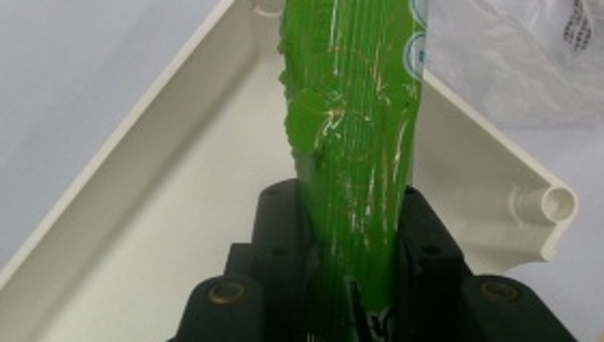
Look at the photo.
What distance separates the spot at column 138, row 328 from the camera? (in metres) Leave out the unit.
0.276
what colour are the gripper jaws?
The gripper jaws are black.
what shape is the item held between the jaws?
long and narrow
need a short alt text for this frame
A gripper holds a shiny wrapped item above a pale tray, with clear plastic off to the side.
